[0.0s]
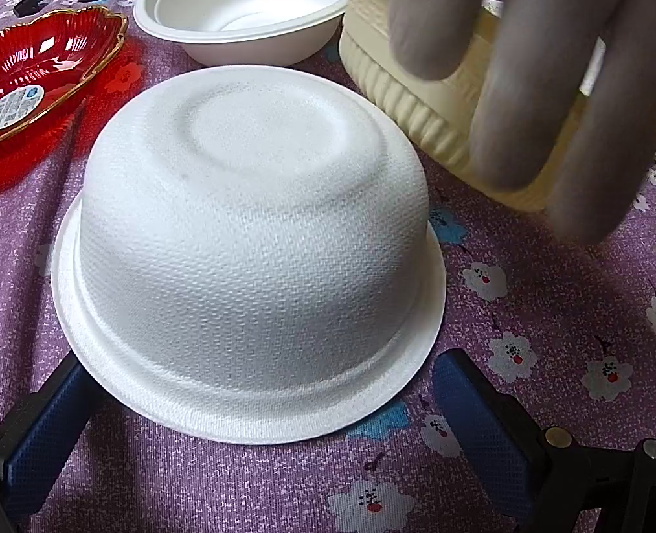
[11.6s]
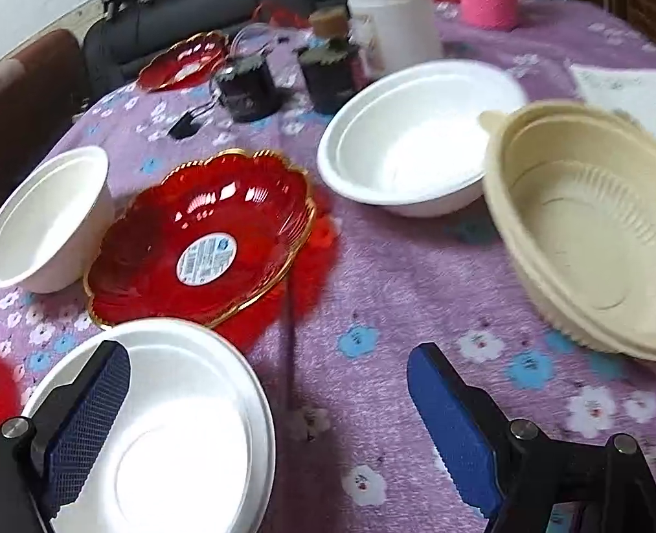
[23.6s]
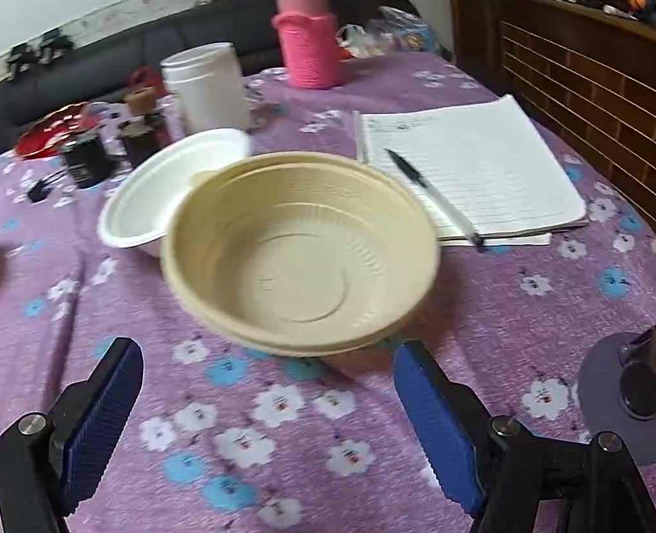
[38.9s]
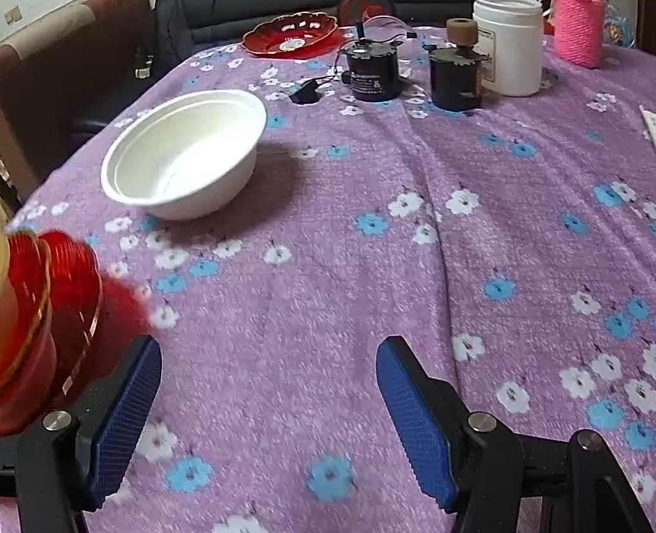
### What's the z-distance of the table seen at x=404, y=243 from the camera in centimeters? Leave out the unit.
26.3

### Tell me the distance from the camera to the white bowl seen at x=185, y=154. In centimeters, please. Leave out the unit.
35.7

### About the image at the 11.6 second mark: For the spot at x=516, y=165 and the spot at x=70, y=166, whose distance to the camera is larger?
spot at x=70, y=166

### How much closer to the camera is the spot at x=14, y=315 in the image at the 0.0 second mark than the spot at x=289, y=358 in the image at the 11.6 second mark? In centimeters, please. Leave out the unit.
9.0

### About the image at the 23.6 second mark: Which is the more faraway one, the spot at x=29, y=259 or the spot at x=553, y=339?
spot at x=29, y=259

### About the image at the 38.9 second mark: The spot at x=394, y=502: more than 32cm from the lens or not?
no

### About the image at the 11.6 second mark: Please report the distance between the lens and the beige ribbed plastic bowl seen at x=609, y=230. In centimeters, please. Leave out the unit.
18.9

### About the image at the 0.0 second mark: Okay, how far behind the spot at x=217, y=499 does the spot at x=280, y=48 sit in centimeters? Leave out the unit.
8.5

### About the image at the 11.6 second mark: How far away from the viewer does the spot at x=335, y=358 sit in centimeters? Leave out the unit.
19.2

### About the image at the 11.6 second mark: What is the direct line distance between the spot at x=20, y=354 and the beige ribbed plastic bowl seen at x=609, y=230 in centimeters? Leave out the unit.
40.8

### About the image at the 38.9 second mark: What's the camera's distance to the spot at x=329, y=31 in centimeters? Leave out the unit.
57.8

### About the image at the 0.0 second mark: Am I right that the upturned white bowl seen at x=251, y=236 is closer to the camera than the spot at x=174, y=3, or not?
yes

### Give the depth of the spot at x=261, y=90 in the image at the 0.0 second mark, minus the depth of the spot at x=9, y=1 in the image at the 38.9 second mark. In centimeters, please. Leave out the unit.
-130.9

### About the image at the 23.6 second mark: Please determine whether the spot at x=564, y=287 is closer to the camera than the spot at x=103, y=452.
no

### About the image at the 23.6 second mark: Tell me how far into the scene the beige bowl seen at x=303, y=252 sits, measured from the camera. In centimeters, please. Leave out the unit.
26.4

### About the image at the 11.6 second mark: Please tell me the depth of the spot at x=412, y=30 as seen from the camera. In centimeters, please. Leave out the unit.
31.9

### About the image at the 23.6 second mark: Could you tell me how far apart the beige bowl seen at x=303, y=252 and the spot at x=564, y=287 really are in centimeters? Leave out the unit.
17.7

